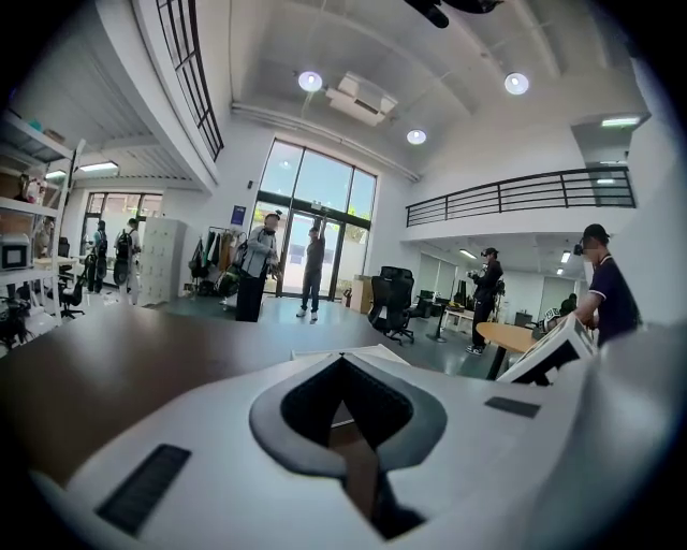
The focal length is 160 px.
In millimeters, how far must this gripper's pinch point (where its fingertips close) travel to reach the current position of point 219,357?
447

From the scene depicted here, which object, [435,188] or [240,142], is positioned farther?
[435,188]

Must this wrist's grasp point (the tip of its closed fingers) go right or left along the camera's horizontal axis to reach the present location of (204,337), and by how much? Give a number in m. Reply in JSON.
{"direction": "left", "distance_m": 0.442}

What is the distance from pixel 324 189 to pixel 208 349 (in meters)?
5.079

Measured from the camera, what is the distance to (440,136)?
13.211 feet

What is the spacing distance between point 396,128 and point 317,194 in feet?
11.594

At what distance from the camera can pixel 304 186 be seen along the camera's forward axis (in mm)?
4314

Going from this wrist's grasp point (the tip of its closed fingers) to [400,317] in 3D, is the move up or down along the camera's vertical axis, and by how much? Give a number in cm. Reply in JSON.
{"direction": "down", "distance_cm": 52.7}

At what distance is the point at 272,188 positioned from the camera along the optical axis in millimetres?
3919

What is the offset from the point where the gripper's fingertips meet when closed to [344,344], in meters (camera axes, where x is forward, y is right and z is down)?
(0.497, -0.004, 0.223)

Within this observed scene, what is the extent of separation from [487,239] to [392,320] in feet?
12.080

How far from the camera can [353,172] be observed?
4.934m

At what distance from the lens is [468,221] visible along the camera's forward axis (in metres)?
3.471

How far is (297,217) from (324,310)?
2.682 m

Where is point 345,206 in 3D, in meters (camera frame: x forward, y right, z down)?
(4.936, 0.064, -2.143)

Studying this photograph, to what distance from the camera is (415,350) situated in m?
2.325

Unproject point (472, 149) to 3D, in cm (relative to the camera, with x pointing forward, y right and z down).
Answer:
(320.4, 371.6, -356.3)

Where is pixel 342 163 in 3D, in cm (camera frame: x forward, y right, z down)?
(473.8, -0.4, -363.1)

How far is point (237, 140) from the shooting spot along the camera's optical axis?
3090 millimetres

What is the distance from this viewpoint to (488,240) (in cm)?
337.5

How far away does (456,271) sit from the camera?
6.960m

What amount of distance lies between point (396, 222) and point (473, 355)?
4.616m

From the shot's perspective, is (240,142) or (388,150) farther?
(388,150)

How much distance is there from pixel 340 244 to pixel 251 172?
3.214 m

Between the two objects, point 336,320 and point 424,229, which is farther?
point 424,229
